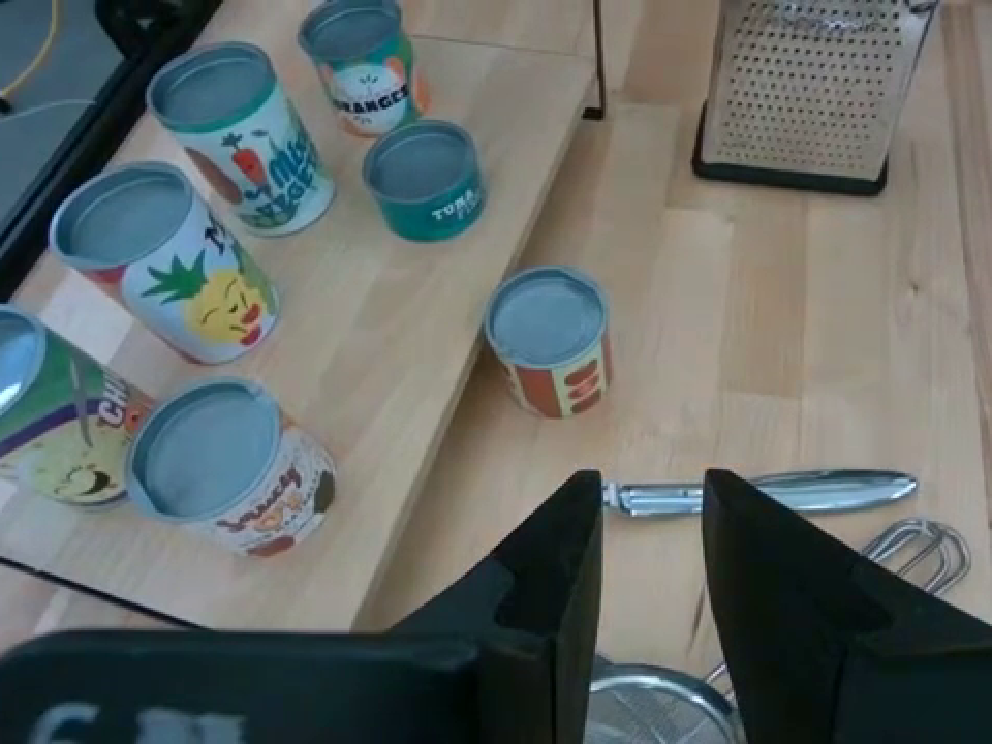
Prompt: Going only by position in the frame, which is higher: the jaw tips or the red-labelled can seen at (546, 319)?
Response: the red-labelled can seen at (546, 319)

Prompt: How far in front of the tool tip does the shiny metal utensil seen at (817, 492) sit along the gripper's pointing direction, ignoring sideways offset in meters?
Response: 0.203 meters

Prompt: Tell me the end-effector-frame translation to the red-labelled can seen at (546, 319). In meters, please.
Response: 0.032 meters left / 0.035 meters down / 0.244 meters forward

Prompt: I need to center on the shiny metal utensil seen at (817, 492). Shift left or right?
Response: right

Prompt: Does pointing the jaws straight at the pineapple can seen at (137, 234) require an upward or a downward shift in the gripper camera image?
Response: up

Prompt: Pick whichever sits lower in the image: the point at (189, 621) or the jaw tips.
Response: the point at (189, 621)

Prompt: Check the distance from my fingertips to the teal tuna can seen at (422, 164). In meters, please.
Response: 0.322 meters

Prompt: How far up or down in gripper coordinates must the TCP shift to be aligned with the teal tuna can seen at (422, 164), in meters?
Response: 0.041 meters up

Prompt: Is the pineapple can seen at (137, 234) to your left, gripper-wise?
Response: yes

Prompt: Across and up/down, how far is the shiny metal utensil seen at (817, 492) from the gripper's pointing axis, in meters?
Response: 0.106 meters right / 0.114 meters down

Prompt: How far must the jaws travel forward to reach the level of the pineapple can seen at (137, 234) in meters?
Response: 0.210 meters

